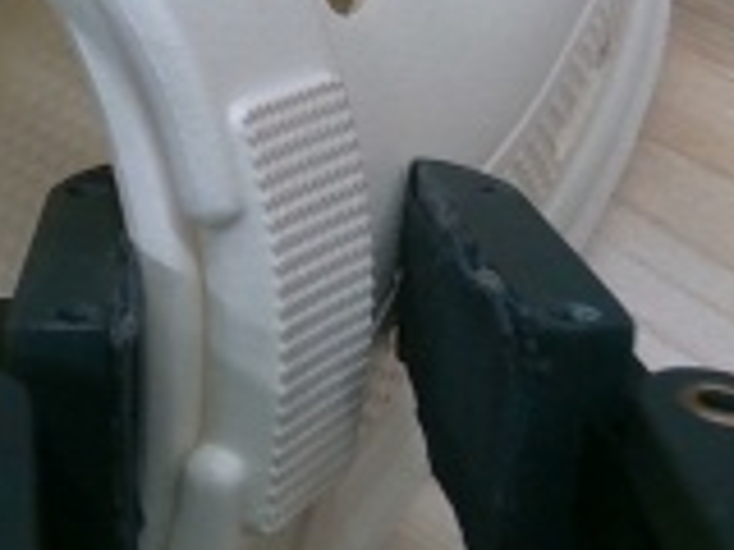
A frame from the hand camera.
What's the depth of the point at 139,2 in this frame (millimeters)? It's roughly 73 mm from the lens.
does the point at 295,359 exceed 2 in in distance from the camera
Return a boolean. True
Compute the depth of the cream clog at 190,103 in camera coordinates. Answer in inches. 2.9 in from the camera.
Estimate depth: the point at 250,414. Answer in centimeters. The point at 250,414 sits about 8.2 cm away.
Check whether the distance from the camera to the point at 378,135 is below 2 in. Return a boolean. False
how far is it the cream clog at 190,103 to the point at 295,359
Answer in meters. Somewhere around 0.022 m.
